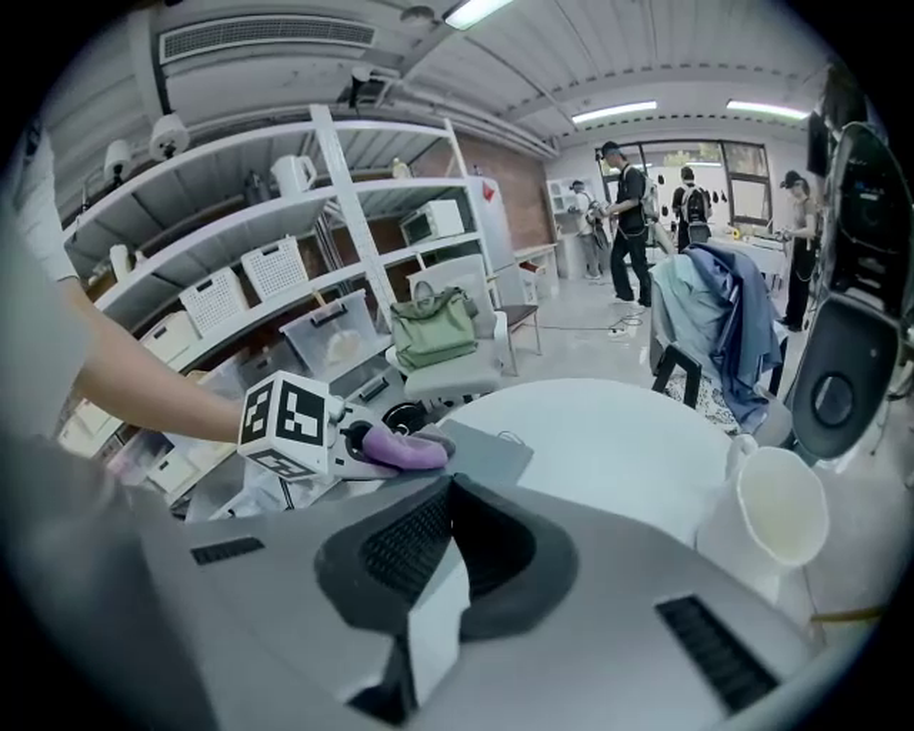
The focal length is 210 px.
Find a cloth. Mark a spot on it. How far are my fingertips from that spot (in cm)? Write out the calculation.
Where the fingertips would meet: pixel (443, 471), depth ≈ 10.7 cm
Cloth: pixel (402, 451), depth ≈ 25.1 cm
Ahead = object depth − fingertip depth = 25.1 − 10.7 = 14.4 cm
Right of the fingertips ≈ -6.0 cm
Down from the fingertips ≈ 4.8 cm
Distance = √(ahead² + right² + down²) = √(14.4² + (-6.0)² + 4.8²) = 16.3 cm
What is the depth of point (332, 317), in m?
0.863
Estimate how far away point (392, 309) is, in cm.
115.7
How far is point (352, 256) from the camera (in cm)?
147.1
